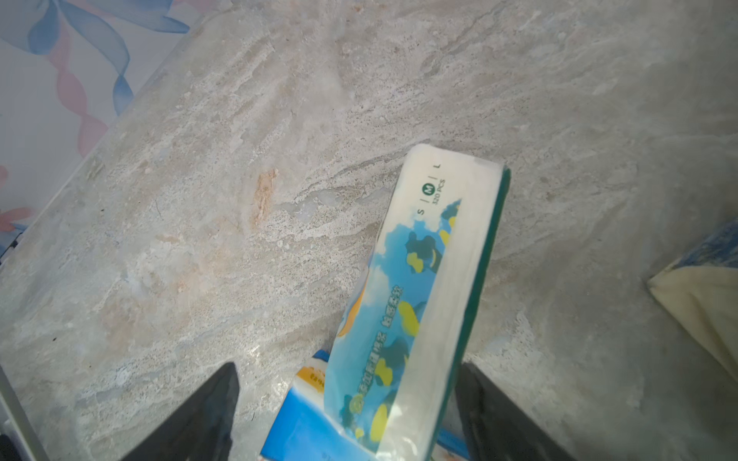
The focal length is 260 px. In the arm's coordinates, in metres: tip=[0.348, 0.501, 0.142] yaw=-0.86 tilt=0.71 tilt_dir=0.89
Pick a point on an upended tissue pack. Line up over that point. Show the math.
Upended tissue pack: at (419, 279)
Where the gripper would land: (376, 333)
Offset right in the image ≈ 0.029 m
Offset up in the image ≈ 0.035 m
Image right, in the arm's axes = (cos(yaw), sin(yaw)) = (cos(-0.86), sin(-0.86)) = (0.652, -0.758)
Image up, in the arm's axes = (-sin(yaw), cos(yaw)) = (0.758, 0.652)
Move = offset right × image right + offset up × image up = 0.029 × (0.652, -0.758) + 0.035 × (0.758, 0.652) = (0.045, 0.001) m
Target = tip + move = (0.348, 0.501) + (0.045, 0.001) = (0.393, 0.502) m
Distance to move = √(0.045² + 0.001²) = 0.045 m
Lined up before the move (within 0.02 m)? 0.045 ≥ 0.02, so no
